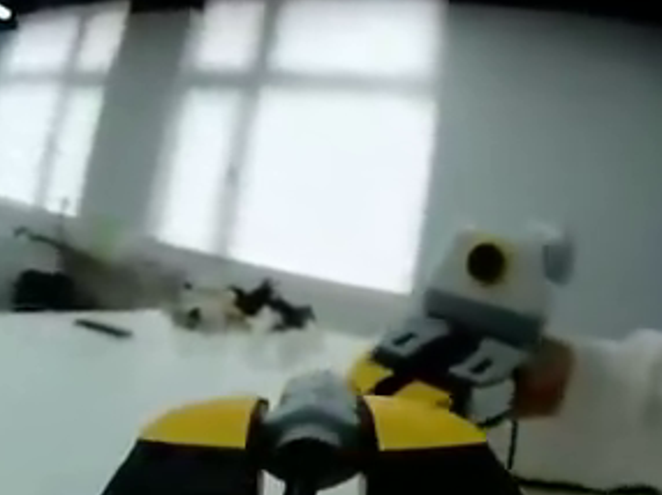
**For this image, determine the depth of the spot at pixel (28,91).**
340 cm

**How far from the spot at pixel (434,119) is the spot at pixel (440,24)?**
58 cm

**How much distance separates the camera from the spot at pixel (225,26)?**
291 cm

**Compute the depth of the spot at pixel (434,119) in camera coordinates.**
251 cm

